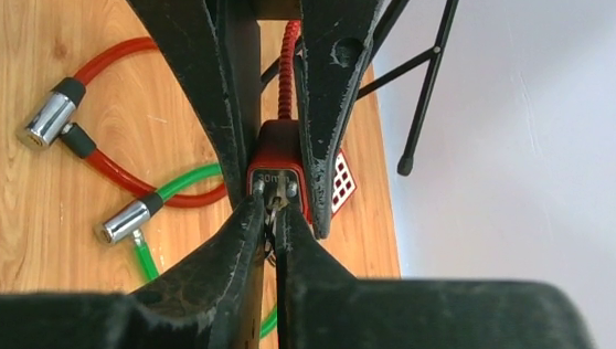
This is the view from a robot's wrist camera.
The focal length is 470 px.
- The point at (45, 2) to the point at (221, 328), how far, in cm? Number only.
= 40.0
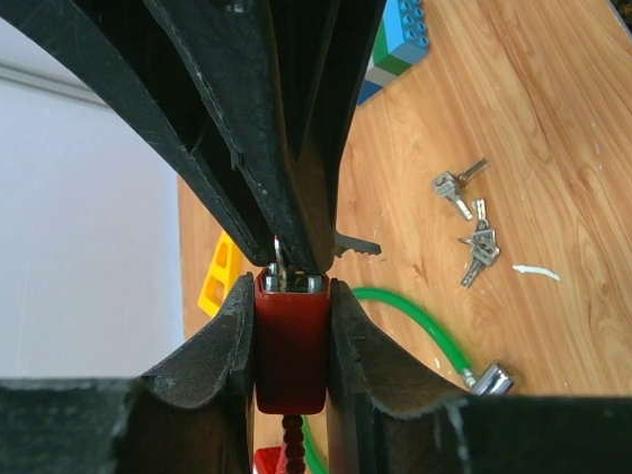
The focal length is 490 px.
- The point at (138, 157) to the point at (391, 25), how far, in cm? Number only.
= 63.1
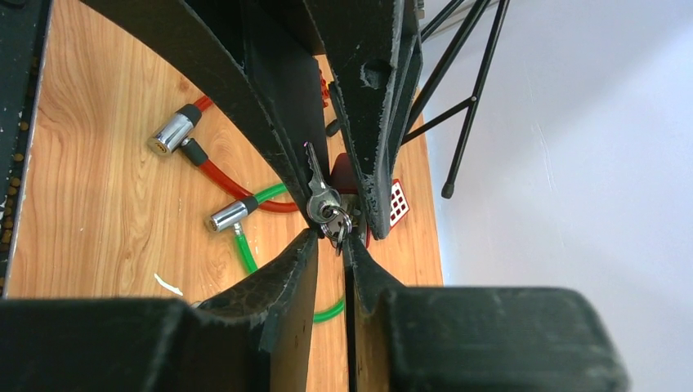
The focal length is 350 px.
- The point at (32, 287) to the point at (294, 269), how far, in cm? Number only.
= 26.5
